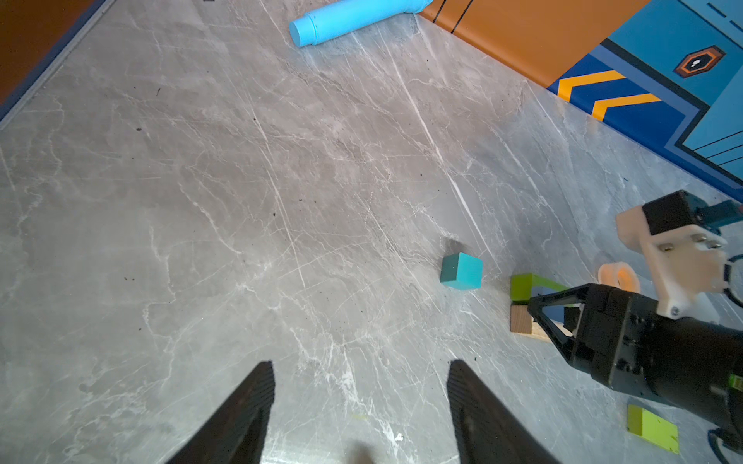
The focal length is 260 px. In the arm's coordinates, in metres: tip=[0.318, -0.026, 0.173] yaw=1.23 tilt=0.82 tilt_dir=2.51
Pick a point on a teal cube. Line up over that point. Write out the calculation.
Teal cube: at (460, 266)
Going straight down, the gripper lands at: (308, 340)
Offset right in the image ≈ 0.148 m
Offset up in the image ≈ 0.066 m
Image right, in the arm's axes = (cos(yaw), sin(yaw)) = (cos(1.23), sin(1.23)) = (0.334, 0.942)
Image up, in the arm's axes = (-sin(yaw), cos(yaw)) = (-0.942, 0.334)
Move = offset right × image right + offset up × image up = 0.148 × (0.334, 0.942) + 0.066 × (-0.942, 0.334) = (-0.013, 0.161) m
New position = tip + move = (0.318, -0.026) + (-0.013, 0.161) = (0.305, 0.135) m
Distance to move = √((-0.013)² + 0.161²) = 0.162 m
Lined up before moving (within 0.02 m)? 0.162 ≥ 0.02, so no
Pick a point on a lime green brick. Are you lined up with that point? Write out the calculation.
Lime green brick: at (522, 281)
Going straight down, the gripper lands at: (308, 340)
Offset right in the image ≈ 0.244 m
Offset up in the image ≈ 0.057 m
Image right, in the arm's axes = (cos(yaw), sin(yaw)) = (cos(1.23), sin(1.23)) = (0.334, 0.942)
Image up, in the arm's axes = (-sin(yaw), cos(yaw)) = (-0.942, 0.334)
Move = offset right × image right + offset up × image up = 0.244 × (0.334, 0.942) + 0.057 × (-0.942, 0.334) = (0.028, 0.249) m
New position = tip + move = (0.318, -0.026) + (0.028, 0.249) = (0.346, 0.223) m
Distance to move = √(0.028² + 0.249²) = 0.251 m
Lined up (within 0.02 m)? 0.251 ≥ 0.02, so no
